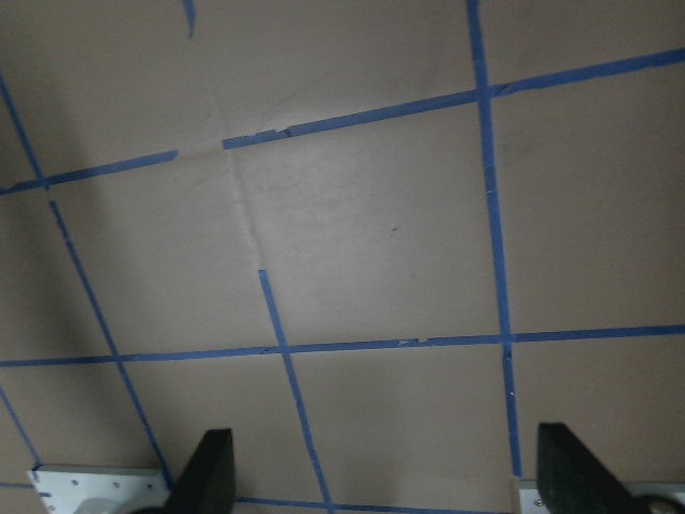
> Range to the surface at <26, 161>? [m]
0.562 m.
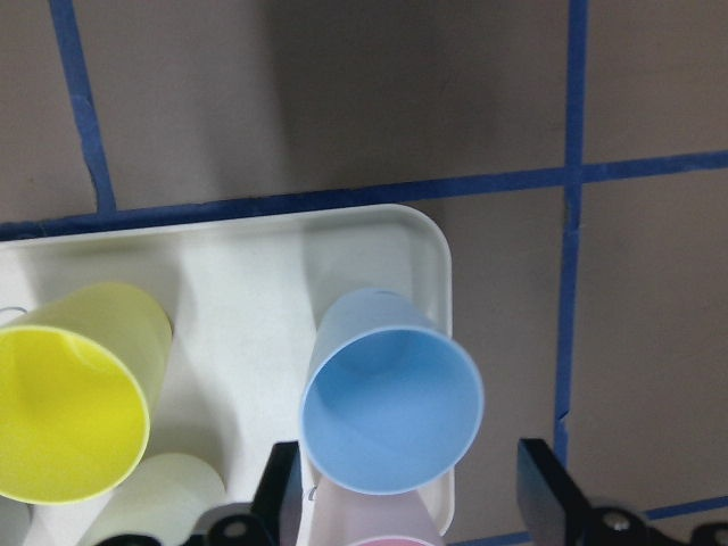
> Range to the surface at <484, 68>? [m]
0.263 m.
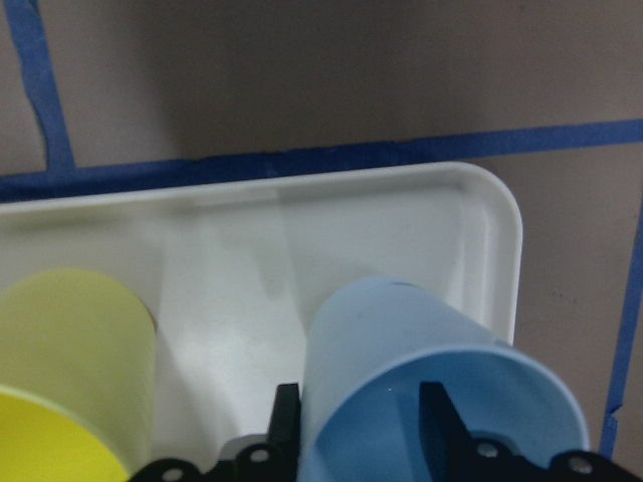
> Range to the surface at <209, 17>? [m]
0.155 m.
